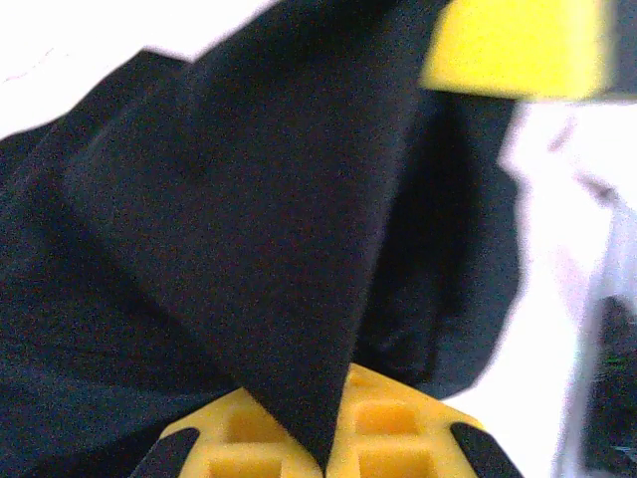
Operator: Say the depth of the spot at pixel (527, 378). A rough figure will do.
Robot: 33 cm.
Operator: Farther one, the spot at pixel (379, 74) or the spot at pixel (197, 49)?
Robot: The spot at pixel (197, 49).
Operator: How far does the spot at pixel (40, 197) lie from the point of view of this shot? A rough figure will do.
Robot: 21 cm.
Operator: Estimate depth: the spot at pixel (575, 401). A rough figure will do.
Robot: 34 cm.
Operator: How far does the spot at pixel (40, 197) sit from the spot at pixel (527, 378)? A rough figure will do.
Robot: 37 cm.
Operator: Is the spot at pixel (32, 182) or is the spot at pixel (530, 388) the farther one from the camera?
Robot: The spot at pixel (530, 388).
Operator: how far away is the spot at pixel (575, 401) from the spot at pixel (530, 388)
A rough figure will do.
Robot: 5 cm.
